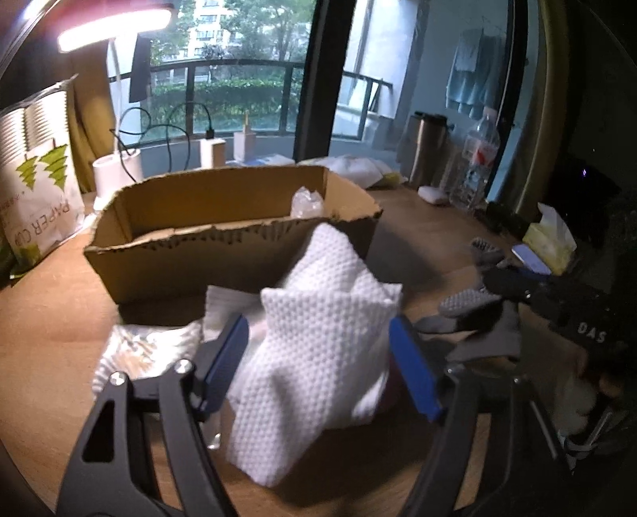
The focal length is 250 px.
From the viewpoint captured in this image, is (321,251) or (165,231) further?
(165,231)

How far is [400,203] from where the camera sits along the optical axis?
409 millimetres

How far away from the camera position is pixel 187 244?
15.2 cm

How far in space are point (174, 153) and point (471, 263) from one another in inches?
24.12

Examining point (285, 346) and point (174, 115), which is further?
point (174, 115)

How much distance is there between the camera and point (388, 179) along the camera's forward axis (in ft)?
1.450

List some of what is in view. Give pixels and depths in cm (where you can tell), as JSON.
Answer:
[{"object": "crumpled clear plastic wad", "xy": [307, 203]}, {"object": "paper cup bag", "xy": [36, 199]}, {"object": "white waffle-textured cloth", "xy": [319, 358], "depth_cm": 11.4}, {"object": "open box", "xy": [191, 275], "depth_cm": 17.4}, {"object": "wooden table", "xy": [48, 338]}]

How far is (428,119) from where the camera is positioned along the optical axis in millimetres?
385

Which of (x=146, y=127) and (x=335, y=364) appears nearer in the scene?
(x=335, y=364)

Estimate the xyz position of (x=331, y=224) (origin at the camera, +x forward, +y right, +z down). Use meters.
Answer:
(0.194, 0.012, -0.026)

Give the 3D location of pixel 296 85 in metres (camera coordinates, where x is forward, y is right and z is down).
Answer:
(0.479, -0.048, -0.410)

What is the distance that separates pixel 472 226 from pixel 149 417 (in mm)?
514

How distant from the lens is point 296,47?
0.411 metres

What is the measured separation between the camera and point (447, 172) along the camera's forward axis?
459mm

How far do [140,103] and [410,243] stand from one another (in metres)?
0.600

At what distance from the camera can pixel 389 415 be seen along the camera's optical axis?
0.446ft

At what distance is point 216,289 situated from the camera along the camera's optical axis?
0.502 feet

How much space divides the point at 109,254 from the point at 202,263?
0.075m
